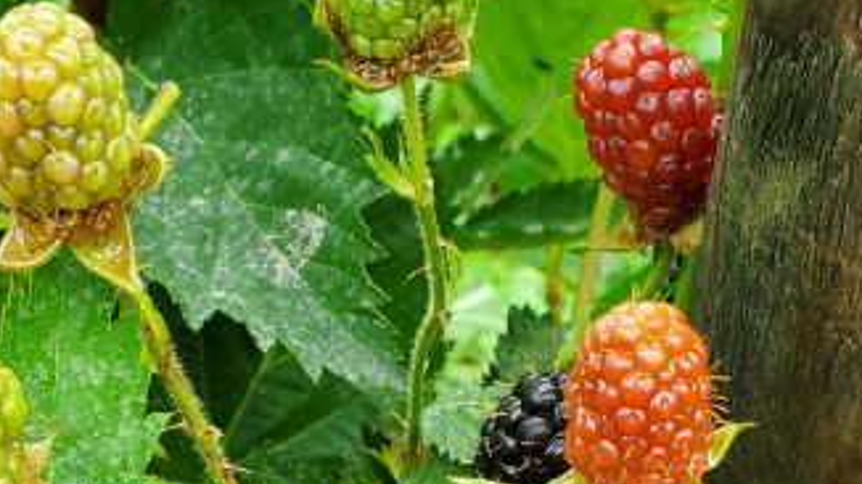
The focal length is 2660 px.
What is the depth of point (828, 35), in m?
0.252
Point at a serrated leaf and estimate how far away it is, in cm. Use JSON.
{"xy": [260, 162], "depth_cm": 31.7}
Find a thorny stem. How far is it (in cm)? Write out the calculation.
Location: (429, 265)
Edge pixels: (411, 78), (416, 456)
Apparent size = √((416 - 411)² + (456 - 78)²) = 378 px
True size ≈ 3.8 cm
Distance from the camera = focal length · true size / apparent size = 2660 · 3.8 / 378 = 26.7 cm
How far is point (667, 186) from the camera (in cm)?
28.9
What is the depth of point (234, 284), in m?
0.309
